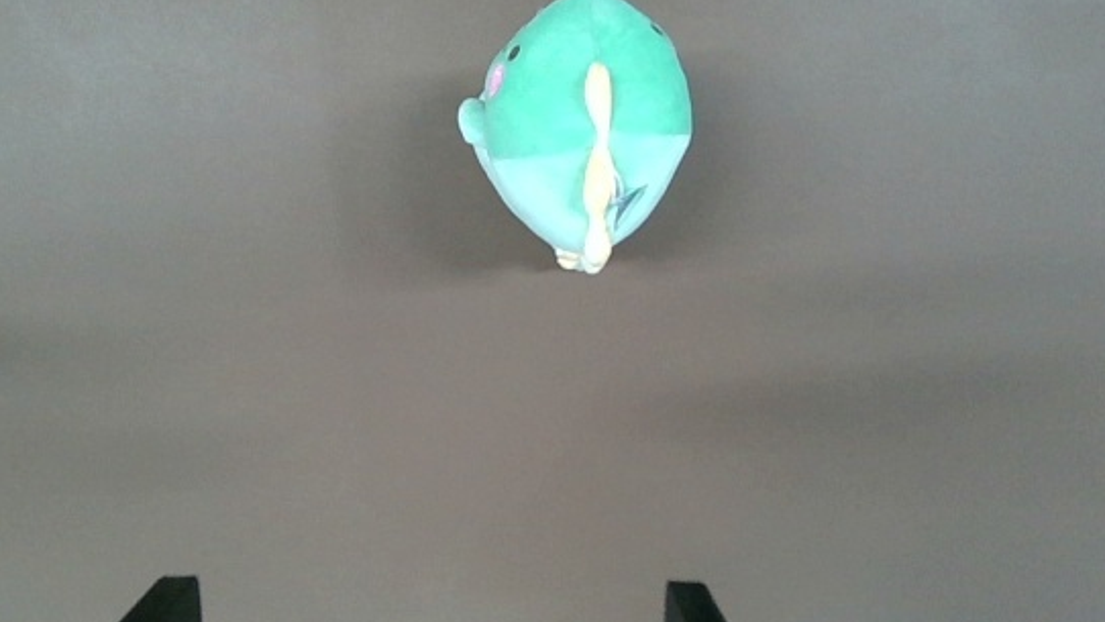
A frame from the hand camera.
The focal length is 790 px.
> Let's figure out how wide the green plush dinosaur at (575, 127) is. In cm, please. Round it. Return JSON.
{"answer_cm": 11}
